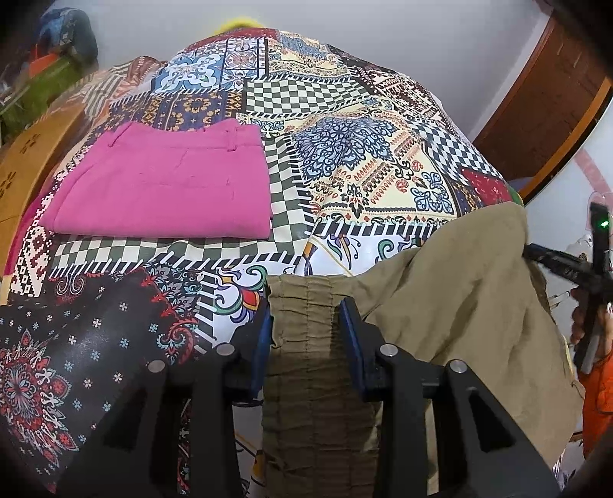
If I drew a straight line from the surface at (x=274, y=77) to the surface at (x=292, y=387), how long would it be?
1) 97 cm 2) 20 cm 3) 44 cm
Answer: 3) 44 cm
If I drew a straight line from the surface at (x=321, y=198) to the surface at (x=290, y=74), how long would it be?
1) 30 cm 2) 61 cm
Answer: 1) 30 cm
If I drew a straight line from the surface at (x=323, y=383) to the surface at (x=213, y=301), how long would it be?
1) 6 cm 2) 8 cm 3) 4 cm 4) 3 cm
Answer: 2) 8 cm
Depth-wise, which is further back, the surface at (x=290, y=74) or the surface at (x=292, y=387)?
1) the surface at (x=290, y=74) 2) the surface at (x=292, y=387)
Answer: 1) the surface at (x=290, y=74)
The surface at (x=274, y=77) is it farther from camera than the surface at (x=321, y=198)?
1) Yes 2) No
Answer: 1) Yes
